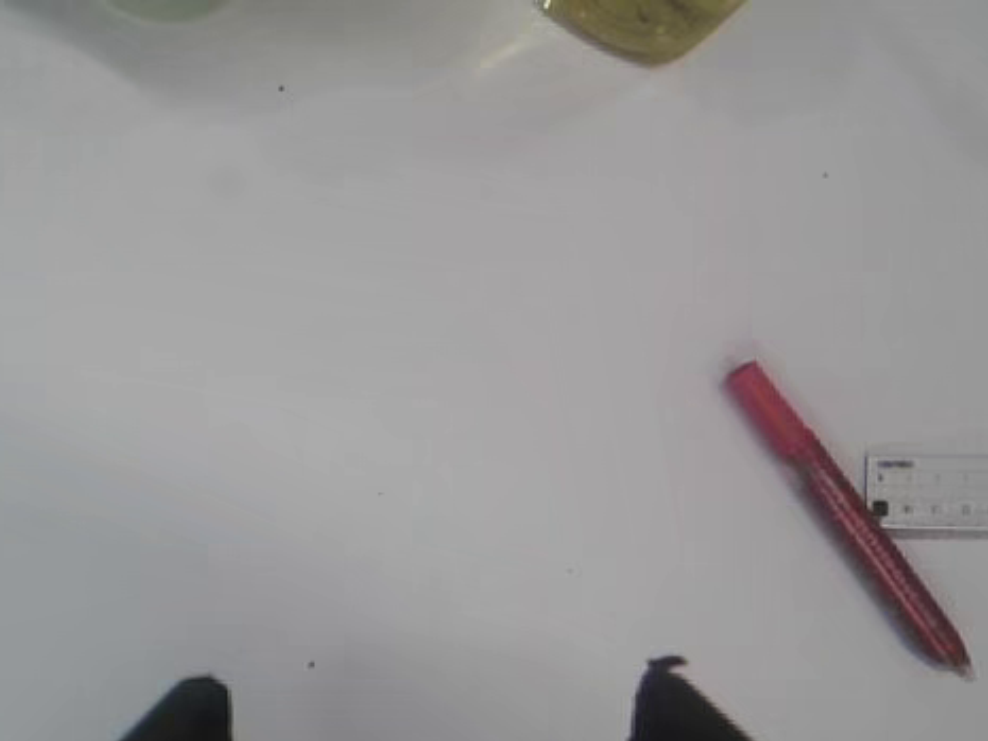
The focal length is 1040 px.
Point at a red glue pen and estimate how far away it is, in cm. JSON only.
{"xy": [848, 517], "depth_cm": 34.3}
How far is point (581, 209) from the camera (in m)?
0.335
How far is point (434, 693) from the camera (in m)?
0.324
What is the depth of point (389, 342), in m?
0.323
